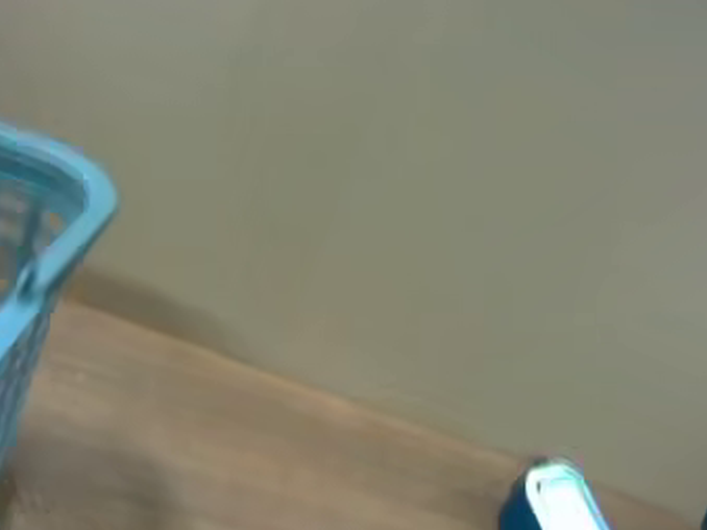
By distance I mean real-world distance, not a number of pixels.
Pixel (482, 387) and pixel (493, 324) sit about 3.5 inches from each other.
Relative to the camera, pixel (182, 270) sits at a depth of 30.0 inches.
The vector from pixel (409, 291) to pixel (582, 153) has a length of 9.1 inches.
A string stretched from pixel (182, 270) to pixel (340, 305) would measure 7.2 inches.
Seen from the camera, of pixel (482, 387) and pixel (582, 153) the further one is pixel (482, 387).
